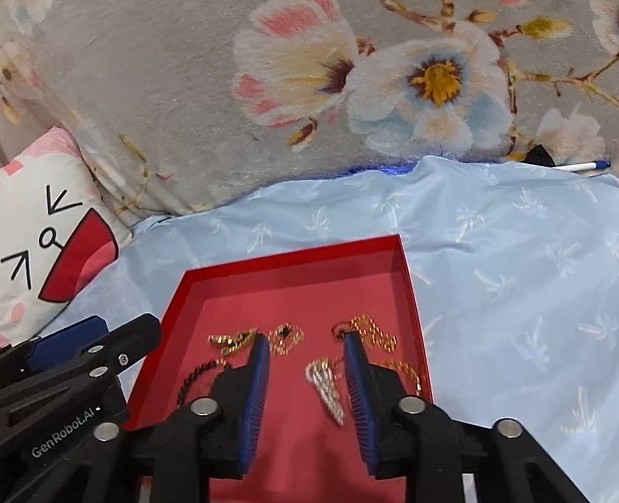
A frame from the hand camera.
**Is the spot at (535, 296) more in the foreground than the spot at (379, 234)? True or false?**
true

**Could you estimate how far the spot at (256, 1) is from the camera? Tell me briefly.**
Looks like 30 centimeters.

**So is the spot at (317, 366) further from the camera than 11 centimeters, would you say? True or false?**
true

**I want to know how far the spot at (205, 176) is from the spot at (428, 27). Tell me briefly.**
About 41 centimeters.

